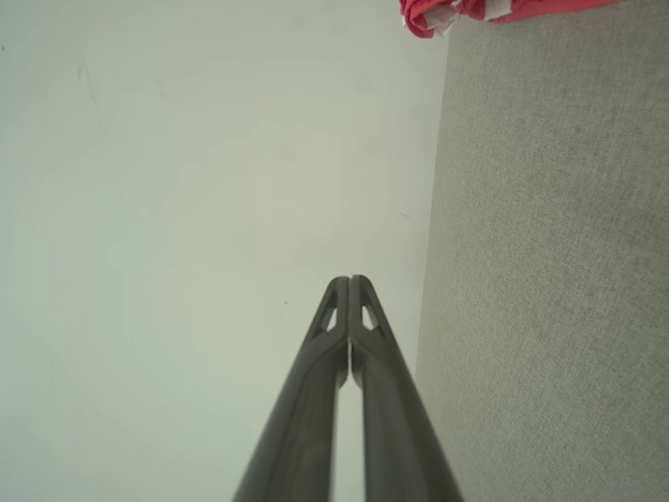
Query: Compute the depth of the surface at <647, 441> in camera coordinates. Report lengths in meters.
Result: 0.131 m
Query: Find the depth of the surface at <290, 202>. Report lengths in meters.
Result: 0.550 m
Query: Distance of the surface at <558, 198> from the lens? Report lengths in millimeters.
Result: 190 mm
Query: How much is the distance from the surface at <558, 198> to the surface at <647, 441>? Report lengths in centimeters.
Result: 13.1 cm
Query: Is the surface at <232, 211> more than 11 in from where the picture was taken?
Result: yes
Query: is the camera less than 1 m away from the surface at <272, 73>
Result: yes
